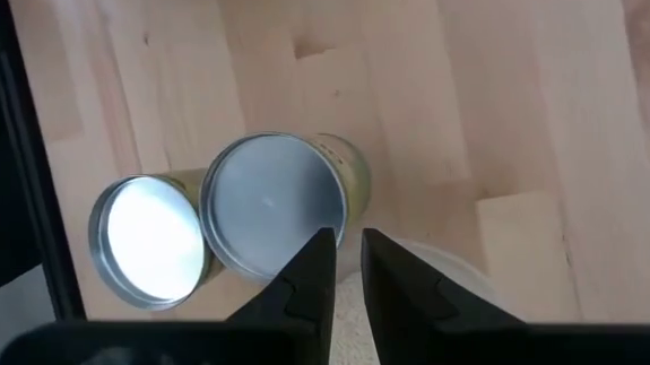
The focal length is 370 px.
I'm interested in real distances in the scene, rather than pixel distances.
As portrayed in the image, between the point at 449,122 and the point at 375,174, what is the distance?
5.6 centimetres

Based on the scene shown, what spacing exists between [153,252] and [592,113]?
9.89 inches

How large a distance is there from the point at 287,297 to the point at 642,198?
23.7 centimetres

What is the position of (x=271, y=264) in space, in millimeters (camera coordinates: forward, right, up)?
(139, -20, -31)

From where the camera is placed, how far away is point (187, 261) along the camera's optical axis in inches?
6.80

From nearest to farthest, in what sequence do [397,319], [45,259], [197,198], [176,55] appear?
[397,319] → [197,198] → [176,55] → [45,259]

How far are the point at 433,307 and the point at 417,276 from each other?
0.037 feet

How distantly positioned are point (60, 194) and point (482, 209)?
33.3 centimetres

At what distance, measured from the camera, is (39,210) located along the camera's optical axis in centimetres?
30.7

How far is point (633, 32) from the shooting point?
0.662ft

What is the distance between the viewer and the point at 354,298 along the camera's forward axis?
0.242m

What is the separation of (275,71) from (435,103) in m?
0.109

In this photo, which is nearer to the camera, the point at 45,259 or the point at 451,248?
the point at 451,248

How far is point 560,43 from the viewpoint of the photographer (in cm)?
21.0

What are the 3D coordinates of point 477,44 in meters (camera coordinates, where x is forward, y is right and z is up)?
(0.220, 0.092, 0.083)

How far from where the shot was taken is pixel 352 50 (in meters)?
0.237

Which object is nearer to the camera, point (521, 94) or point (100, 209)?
point (100, 209)

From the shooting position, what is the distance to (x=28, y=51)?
0.298m

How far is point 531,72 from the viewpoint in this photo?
8.46 inches

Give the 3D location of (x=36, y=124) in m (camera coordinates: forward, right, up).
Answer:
(0.306, -0.247, 0.049)

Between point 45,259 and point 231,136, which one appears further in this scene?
point 45,259

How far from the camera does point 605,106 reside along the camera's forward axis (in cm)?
20.8

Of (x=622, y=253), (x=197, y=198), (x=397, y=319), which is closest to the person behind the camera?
(x=397, y=319)
